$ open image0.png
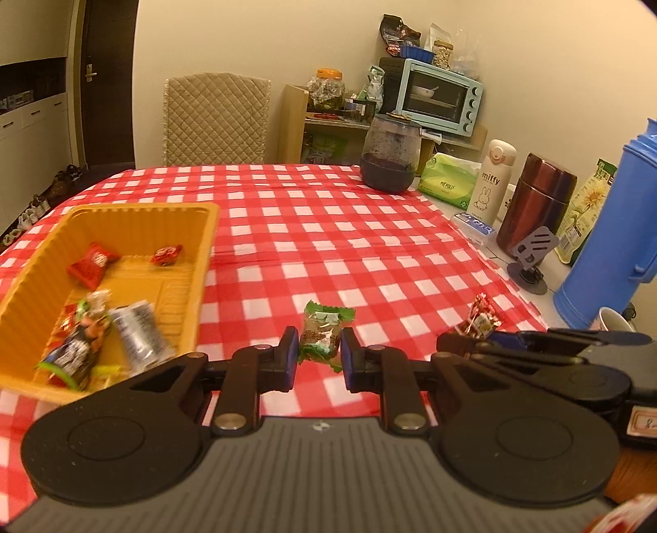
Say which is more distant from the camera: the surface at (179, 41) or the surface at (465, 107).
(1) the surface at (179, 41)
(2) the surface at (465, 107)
2

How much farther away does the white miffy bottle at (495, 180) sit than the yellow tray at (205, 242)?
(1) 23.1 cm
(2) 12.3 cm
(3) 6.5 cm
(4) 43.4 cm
1

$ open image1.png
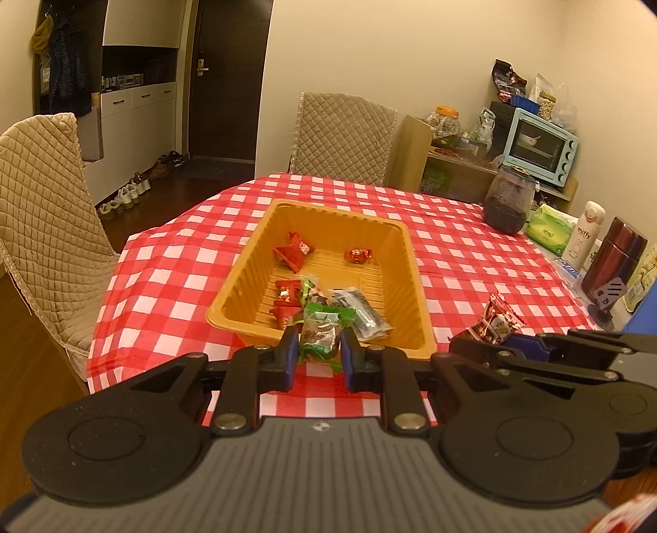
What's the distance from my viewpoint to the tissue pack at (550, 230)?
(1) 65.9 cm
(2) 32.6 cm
1

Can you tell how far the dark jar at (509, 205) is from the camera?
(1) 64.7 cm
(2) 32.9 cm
1

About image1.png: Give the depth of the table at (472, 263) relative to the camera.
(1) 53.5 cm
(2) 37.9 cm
1

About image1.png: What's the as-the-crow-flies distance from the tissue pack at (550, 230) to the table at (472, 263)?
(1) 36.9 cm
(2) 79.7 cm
1

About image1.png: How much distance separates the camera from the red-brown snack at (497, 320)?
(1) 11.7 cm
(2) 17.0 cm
2

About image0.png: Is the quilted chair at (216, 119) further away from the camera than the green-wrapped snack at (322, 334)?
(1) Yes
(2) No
1

